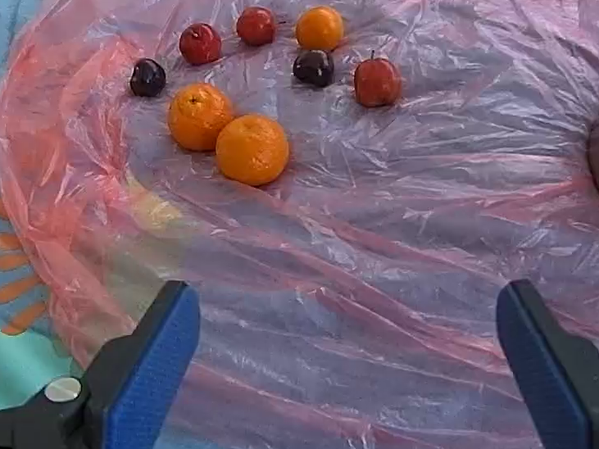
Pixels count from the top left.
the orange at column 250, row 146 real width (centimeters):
4.5
